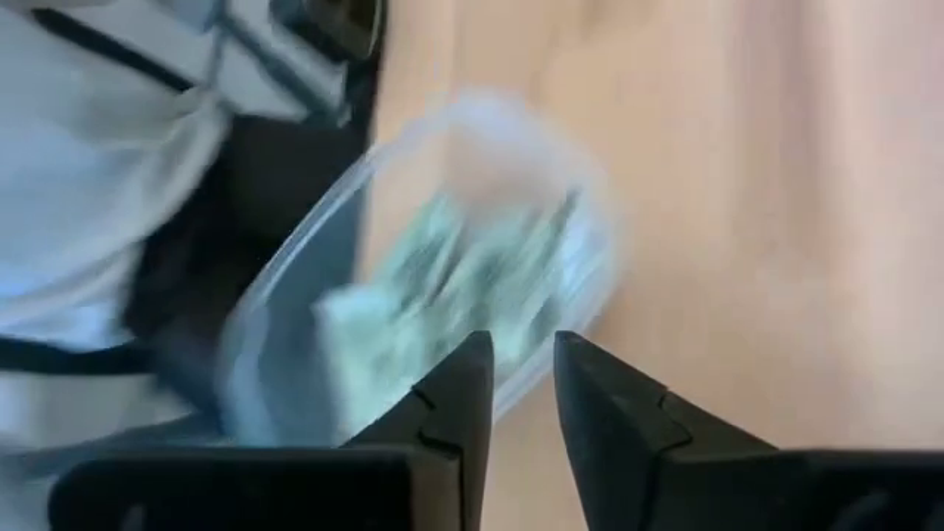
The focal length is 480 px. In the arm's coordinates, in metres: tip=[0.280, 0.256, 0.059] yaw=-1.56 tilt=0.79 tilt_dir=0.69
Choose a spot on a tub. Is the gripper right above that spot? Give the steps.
Tub: pixel (587, 278)
Going straight down, the gripper lands at: (603, 359)
Gap right in the image: about -0.003 m
Gap up in the image: about 0.026 m
Image right, in the arm's axes = (cos(yaw), sin(yaw)) = (cos(-1.56), sin(-1.56)) = (0.011, -1.000)
Image up, in the arm's axes = (-sin(yaw), cos(yaw)) = (1.000, 0.011)
Move = gap right * image right + gap up * image up = -0.003 * (0.011, -1.000) + 0.026 * (1.000, 0.011) = (0.026, 0.003) m
Goal = tip + move = (0.280, 0.256) + (0.026, 0.003) = (0.306, 0.259) m
Length of the move = sqrt(0.026^2 + 0.003^2) = 0.026 m
Lined up (within 0.02 m)? 0.026 >= 0.02, so no
